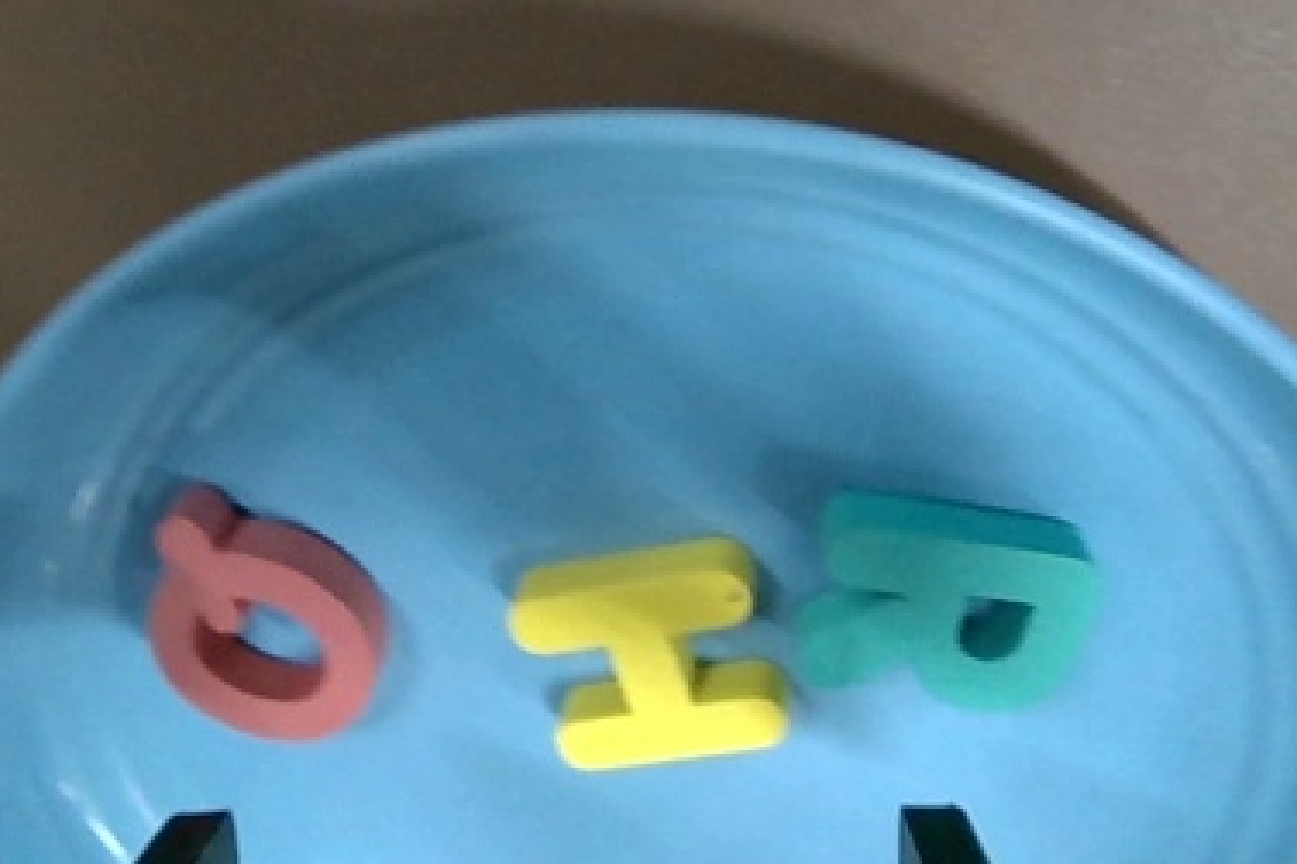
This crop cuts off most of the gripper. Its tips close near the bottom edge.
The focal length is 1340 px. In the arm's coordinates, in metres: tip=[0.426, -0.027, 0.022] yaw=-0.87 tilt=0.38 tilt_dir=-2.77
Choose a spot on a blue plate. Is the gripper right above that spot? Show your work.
Blue plate: pixel (493, 352)
Going straight down, the gripper lands at: (589, 759)
Offset right in the image ~ -0.011 m
Offset up in the image ~ 0.057 m
Image right, in the arm's axes = (cos(yaw), sin(yaw)) = (cos(-0.87), sin(-0.87)) = (0.645, -0.764)
Image up, in the arm's axes = (-sin(yaw), cos(yaw)) = (0.764, 0.645)
Move = offset right * image right + offset up * image up = -0.011 * (0.645, -0.764) + 0.057 * (0.764, 0.645) = (0.036, 0.045) m
Target = tip + move = (0.426, -0.027) + (0.036, 0.045) = (0.462, 0.018) m
Length of the move = sqrt(0.036**2 + 0.045**2) = 0.058 m
Lined up (within 0.02 m)? 0.058 >= 0.02, so no
